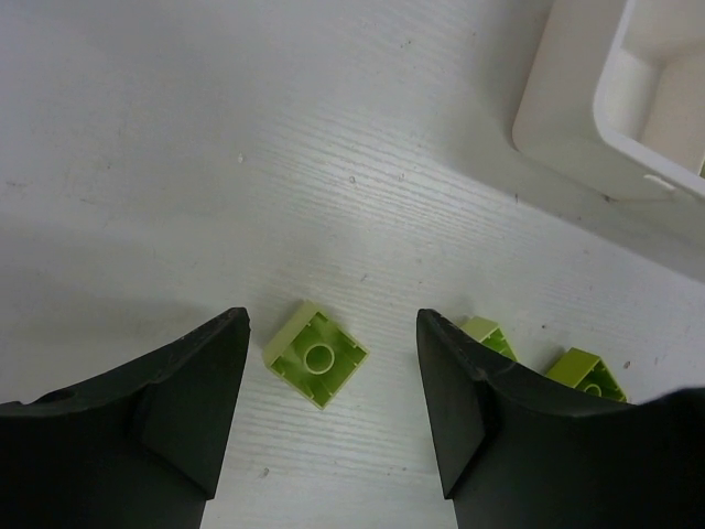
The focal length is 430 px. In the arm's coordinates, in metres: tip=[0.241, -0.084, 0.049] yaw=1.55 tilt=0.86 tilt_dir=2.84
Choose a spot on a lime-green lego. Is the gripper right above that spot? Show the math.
Lime-green lego: at (312, 353)
Spot straight below the gripper: (319, 305)
Gap right in the picture ≈ -0.004 m
Gap up in the picture ≈ -0.019 m
Picture right, in the arm's axes = (cos(yaw), sin(yaw)) = (cos(1.55), sin(1.55)) = (0.021, 1.000)
Picture up, in the arm's axes = (-sin(yaw), cos(yaw)) = (-1.000, 0.021)
Move = gap right × picture right + gap up × picture up = -0.004 × (0.021, 1.000) + (-0.019) × (-1.000, 0.021) = (0.019, -0.004) m
Target = tip + move = (0.241, -0.084) + (0.019, -0.004) = (0.260, -0.088) m
Length of the move = √(0.019² + (-0.004)²) = 0.019 m
Lined up (within 0.02 m)? 0.019 < 0.02, so yes
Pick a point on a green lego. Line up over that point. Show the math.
Green lego: at (486, 331)
Spot straight below the gripper: (319, 305)
Gap right in the picture ≈ 0.078 m
Gap up in the picture ≈ -0.016 m
Picture right, in the arm's axes = (cos(yaw), sin(yaw)) = (cos(1.55), sin(1.55)) = (0.021, 1.000)
Picture up, in the arm's axes = (-sin(yaw), cos(yaw)) = (-1.000, 0.021)
Move = gap right × picture right + gap up × picture up = 0.078 × (0.021, 1.000) + (-0.016) × (-1.000, 0.021) = (0.018, 0.078) m
Target = tip + move = (0.241, -0.084) + (0.018, 0.078) = (0.259, -0.006) m
Length of the move = √(0.018² + 0.078²) = 0.080 m
Lined up already (within 0.02 m)? 0.080 ≥ 0.02, so no
